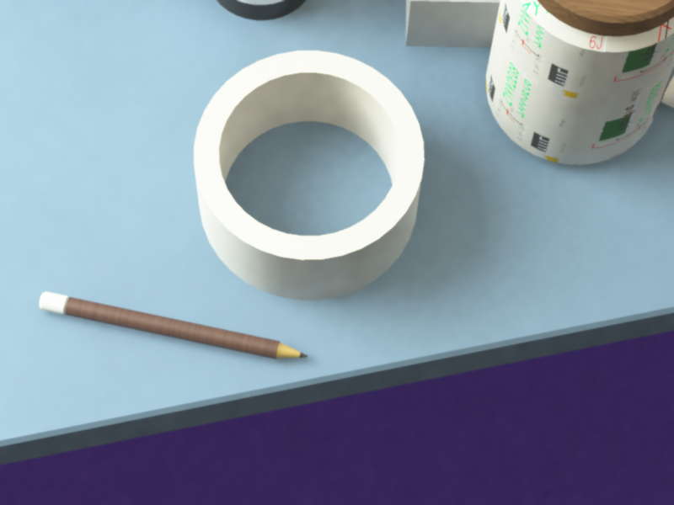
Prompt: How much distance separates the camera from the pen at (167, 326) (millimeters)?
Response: 822 mm

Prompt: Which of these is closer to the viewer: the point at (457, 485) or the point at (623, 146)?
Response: the point at (623, 146)

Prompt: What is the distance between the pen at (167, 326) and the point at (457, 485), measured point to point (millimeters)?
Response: 727 mm

